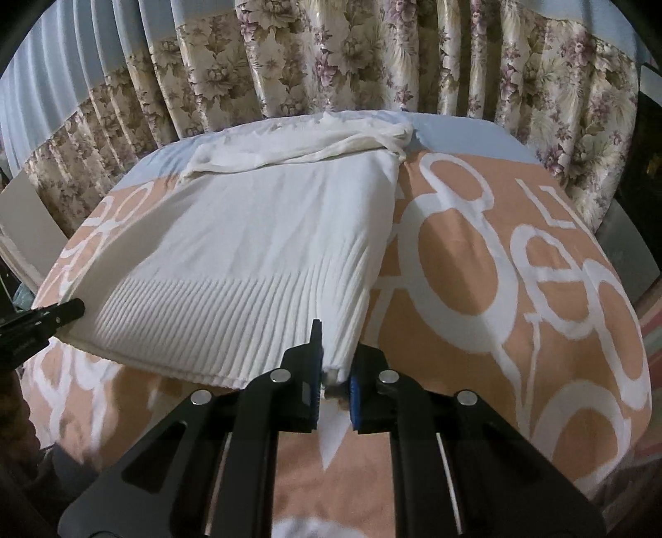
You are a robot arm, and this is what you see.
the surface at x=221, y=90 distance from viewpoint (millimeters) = 662
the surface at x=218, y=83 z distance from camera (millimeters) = 636
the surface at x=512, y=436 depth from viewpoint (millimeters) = 43
